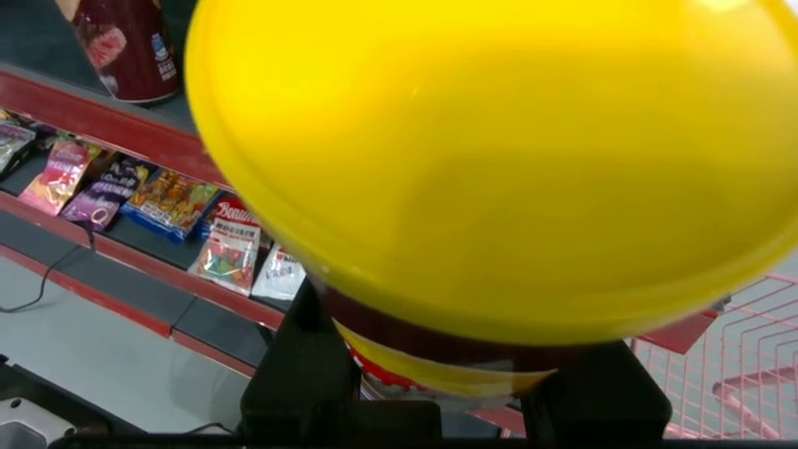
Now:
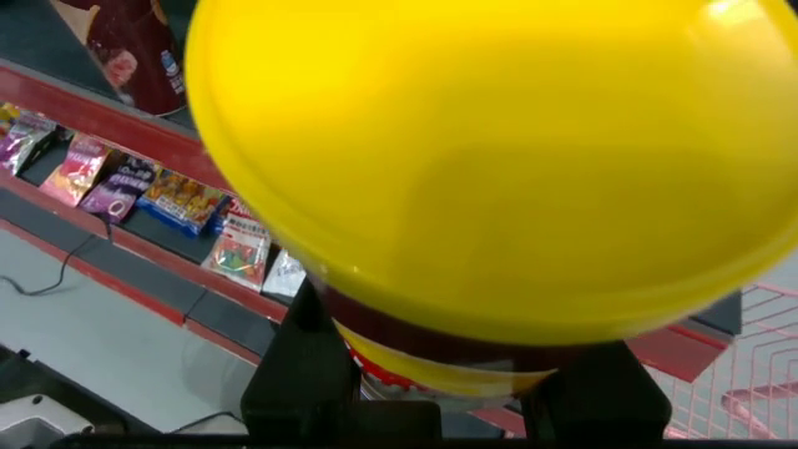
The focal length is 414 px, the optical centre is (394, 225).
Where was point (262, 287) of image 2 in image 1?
[251, 291]
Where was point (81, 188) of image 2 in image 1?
[62, 197]
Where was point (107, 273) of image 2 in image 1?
[90, 287]
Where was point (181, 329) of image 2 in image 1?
[167, 341]
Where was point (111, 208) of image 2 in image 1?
[94, 216]
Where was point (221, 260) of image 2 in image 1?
[208, 264]
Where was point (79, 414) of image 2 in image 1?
[60, 417]
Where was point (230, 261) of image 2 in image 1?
[217, 265]
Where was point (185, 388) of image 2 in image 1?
[172, 403]
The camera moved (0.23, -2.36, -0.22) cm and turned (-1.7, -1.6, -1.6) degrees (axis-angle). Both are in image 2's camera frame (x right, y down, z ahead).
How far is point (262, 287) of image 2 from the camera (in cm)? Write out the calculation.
In image 1: (251, 291)
Lens distortion: small
Without the rotation = (251, 291) rotated by (1.7, 1.6, 1.6) degrees = (263, 274)
Shift in y = 274 − 287 = -13 px
Pixels from centre = 274 − 225 = 49 px
Depth = (focal length × move down − pixels from centre × move ahead) ÷ shift = (414 × (-2.36) − 49 × (-0.22)) ÷ (-13) = (-977.04 − (-10.78)) ÷ (-13) = -966.26 ÷ (-13) = 74.3 cm
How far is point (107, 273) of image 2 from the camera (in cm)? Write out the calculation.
In image 1: (90, 287)
Lens distortion: small
Without the rotation = (90, 287) rotated by (1.7, 1.6, 1.6) degrees = (107, 265)
Shift in y = 265 − 273 = -8 px, too small to triangulate
Estimated depth ≈ 121.1 cm
